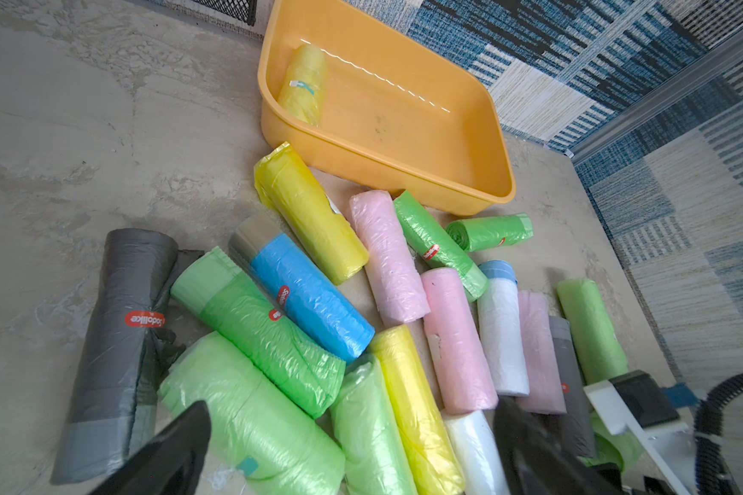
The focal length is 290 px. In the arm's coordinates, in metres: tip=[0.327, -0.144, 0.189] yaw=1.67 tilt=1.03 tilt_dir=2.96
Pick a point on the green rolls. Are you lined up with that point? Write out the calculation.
Green rolls: at (258, 412)
Going straight down, the gripper lands at: (276, 413)
Gap right in the picture ≈ -0.012 m
Gap up in the picture ≈ 0.000 m
Picture right, in the arm's axes = (cos(yaw), sin(yaw)) = (cos(1.67), sin(1.67)) = (-0.099, 0.995)
Picture up, in the arm's axes = (-sin(yaw), cos(yaw)) = (-0.995, -0.099)
Move = gap right × picture right + gap up × picture up = -0.012 × (-0.099, 0.995) + 0.000 × (-0.995, -0.099) = (0.001, -0.012) m
New position = tip + move = (0.327, -0.144) + (0.001, -0.012) = (0.328, -0.156) m
Length of the move = √(0.001² + (-0.012)²) = 0.012 m
Lined up (within 0.02 m)? 0.012 < 0.02, so yes
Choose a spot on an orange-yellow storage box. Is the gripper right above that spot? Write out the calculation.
Orange-yellow storage box: at (400, 115)
Going straight down, the gripper lands at: (276, 413)
Gap right in the picture ≈ 0.150 m
Gap up in the picture ≈ 0.387 m
Picture right, in the arm's axes = (cos(yaw), sin(yaw)) = (cos(1.67), sin(1.67)) = (-0.099, 0.995)
Picture up, in the arm's axes = (-sin(yaw), cos(yaw)) = (-0.995, -0.099)
Move = gap right × picture right + gap up × picture up = 0.150 × (-0.099, 0.995) + 0.387 × (-0.995, -0.099) = (-0.400, 0.111) m
New position = tip + move = (0.327, -0.144) + (-0.400, 0.111) = (-0.073, -0.033) m
Length of the move = √((-0.400)² + 0.111²) = 0.415 m
Lined up (within 0.02 m)? 0.415 ≥ 0.02, so no
